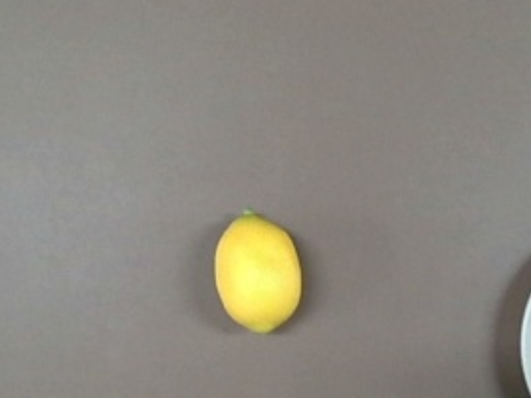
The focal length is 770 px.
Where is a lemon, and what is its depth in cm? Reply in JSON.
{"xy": [258, 270], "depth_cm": 55.3}
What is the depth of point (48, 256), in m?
0.61
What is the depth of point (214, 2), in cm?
60.7
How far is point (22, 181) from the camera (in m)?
0.61
